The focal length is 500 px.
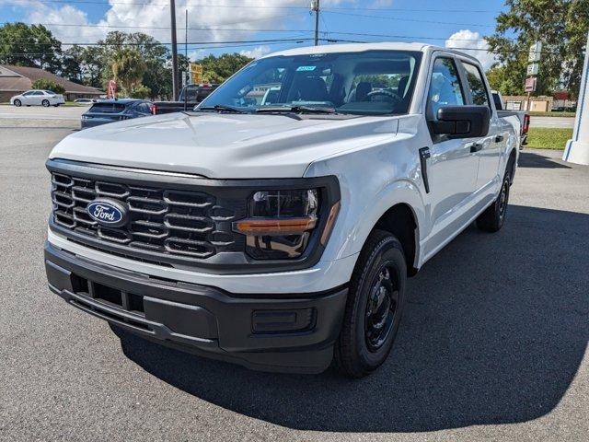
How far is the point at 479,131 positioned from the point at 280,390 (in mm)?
1942

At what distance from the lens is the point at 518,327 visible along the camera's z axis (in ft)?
11.9

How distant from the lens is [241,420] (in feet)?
8.34

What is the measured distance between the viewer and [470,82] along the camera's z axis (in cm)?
457

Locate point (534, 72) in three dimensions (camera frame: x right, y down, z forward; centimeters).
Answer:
(784, -486, 1647)

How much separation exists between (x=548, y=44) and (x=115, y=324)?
55.6 m

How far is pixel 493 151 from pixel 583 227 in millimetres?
2444

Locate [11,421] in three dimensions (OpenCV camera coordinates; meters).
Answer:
(-1.39, 0.99, 2.48)

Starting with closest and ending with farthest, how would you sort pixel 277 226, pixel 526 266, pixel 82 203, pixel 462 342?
pixel 277 226
pixel 82 203
pixel 462 342
pixel 526 266

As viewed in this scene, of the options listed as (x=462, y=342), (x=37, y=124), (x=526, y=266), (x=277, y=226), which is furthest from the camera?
(x=37, y=124)

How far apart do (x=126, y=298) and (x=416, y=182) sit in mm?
1773

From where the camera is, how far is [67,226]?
2781 millimetres

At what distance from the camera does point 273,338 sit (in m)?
2.26

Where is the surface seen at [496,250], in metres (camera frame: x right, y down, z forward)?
(2.21, 0.32, 5.50)

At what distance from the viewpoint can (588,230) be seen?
6.37 m

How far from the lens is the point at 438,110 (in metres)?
3.18

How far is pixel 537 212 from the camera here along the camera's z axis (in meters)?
7.43

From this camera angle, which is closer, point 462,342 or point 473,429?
point 473,429

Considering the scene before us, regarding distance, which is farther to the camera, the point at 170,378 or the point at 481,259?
the point at 481,259

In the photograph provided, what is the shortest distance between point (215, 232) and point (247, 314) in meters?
0.39

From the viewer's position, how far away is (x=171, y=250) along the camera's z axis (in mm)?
2301

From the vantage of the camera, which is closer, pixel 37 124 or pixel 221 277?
pixel 221 277

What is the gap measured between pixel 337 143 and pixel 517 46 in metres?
55.9
